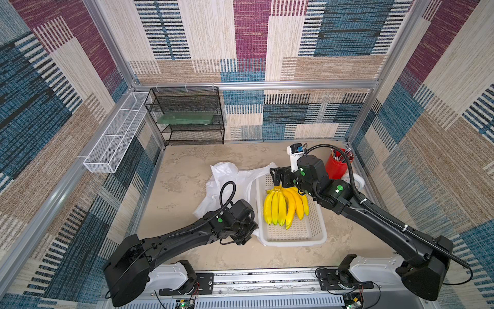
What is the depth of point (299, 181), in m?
0.61
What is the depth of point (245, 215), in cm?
64.1
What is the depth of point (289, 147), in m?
0.65
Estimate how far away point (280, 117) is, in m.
1.14
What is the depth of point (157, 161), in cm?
120.5
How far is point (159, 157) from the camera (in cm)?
122.2
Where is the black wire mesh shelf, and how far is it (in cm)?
(184, 118), 95.8 cm
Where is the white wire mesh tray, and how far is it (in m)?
(122, 136), 0.722 m
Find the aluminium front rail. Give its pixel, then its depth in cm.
(276, 288), 73.8 cm
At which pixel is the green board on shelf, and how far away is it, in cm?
(167, 118), 100.9 cm
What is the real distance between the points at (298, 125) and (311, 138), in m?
0.15
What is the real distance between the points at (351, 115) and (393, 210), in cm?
55.1
